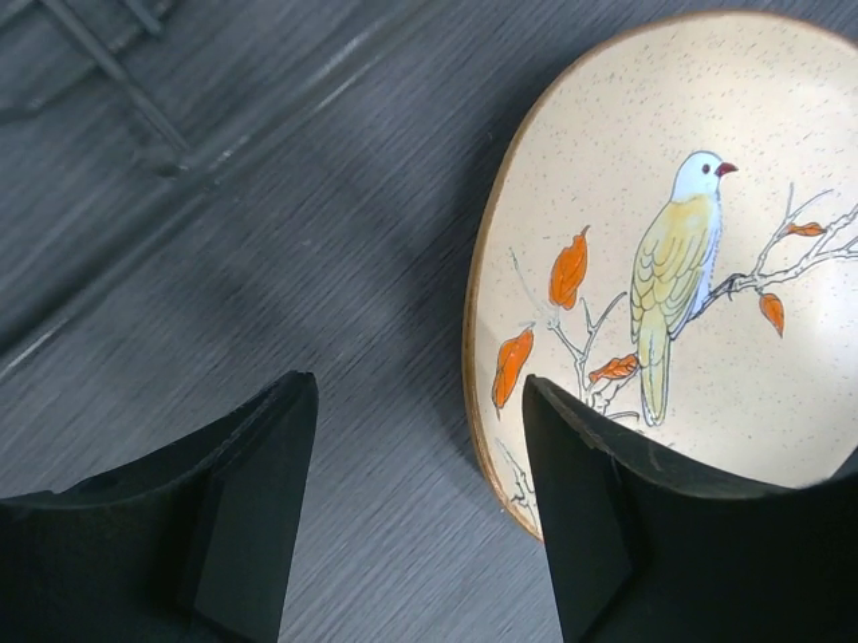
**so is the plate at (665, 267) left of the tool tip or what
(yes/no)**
no

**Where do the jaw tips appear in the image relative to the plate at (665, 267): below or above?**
below

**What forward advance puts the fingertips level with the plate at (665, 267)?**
0.059 m

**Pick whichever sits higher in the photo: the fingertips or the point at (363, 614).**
the fingertips

